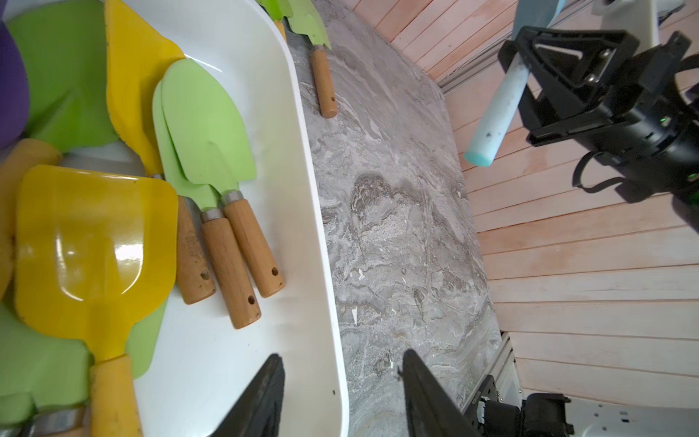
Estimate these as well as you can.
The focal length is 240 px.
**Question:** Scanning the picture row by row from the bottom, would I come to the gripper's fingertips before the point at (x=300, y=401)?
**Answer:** no

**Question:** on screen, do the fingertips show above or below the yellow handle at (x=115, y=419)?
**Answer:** above

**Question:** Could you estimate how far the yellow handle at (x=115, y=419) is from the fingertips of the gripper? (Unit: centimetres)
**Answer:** 13.3 cm

